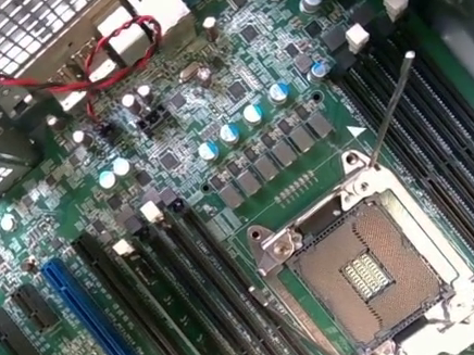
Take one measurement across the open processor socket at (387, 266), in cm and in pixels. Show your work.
True size: about 6.3 cm
Opposite edges: (331, 313), (437, 226)
Apparent size = sqrt((437 - 331)^2 + (313 - 226)^2) = 137 px
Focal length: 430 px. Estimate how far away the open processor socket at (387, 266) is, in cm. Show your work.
Depth = focal length * true size / apparent size = 430 * 6.3 / 137 = 19.8 cm
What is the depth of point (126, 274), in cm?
21.4
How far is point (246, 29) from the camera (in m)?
0.200
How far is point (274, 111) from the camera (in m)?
0.201
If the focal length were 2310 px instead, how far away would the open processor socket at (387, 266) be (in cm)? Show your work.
Depth = focal length * true size / apparent size = 2310 * 6.3 / 137 = 106.2 cm
